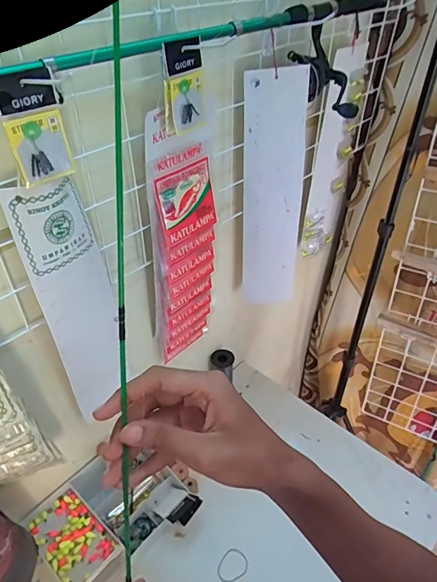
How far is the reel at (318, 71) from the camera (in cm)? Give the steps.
Opposite edges: (312, 25), (355, 118)
True span ≈ 15.3 cm
Apparent span = √((355 - 312)² + (118 - 25)²) = 102 px
Focal length ≈ 420 px
Distance from the camera = focal length · true span / apparent span = 420 · 15.3 / 102 = 63.0 cm
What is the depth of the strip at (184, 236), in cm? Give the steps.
Opposite edges: (157, 108), (173, 359)
True span ≈ 37.6 cm
Apparent span = √((173 - 157)² + (359 - 108)²) = 252 px
Distance from the camera = focal length · true span / apparent span = 420 · 37.6 / 252 = 62.7 cm
